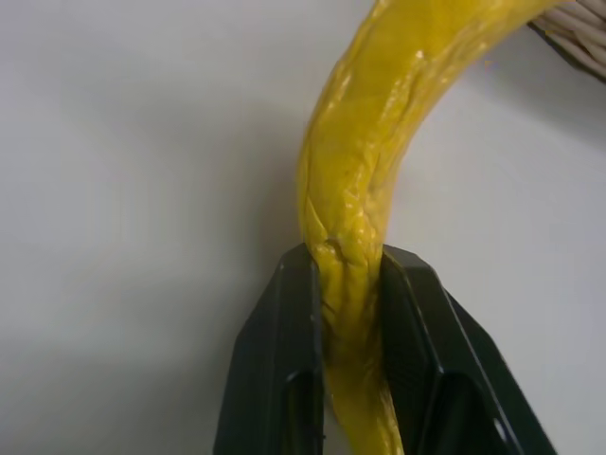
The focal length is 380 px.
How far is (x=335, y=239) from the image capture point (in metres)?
0.076

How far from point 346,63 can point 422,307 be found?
0.050 m

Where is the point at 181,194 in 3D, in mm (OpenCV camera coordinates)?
(-34, -10, 106)

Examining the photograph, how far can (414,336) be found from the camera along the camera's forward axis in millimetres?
63

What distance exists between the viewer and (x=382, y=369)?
3.13 inches

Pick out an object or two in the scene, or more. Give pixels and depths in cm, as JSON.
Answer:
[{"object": "yellow banana", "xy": [365, 181], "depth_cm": 7.5}]

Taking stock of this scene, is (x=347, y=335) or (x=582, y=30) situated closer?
(x=347, y=335)

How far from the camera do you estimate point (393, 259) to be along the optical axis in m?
0.076

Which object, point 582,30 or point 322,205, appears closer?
point 322,205

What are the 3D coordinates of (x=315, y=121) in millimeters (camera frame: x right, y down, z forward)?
(3, -22, 78)

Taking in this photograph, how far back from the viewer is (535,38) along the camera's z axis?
0.571 ft

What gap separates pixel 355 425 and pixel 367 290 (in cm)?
3.2

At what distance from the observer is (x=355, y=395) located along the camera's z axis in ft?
0.268

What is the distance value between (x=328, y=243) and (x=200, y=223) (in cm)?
4.4

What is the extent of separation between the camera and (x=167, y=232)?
0.336ft

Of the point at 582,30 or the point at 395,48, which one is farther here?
the point at 582,30

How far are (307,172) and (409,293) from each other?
0.104ft

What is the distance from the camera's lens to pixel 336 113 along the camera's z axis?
2.95 inches
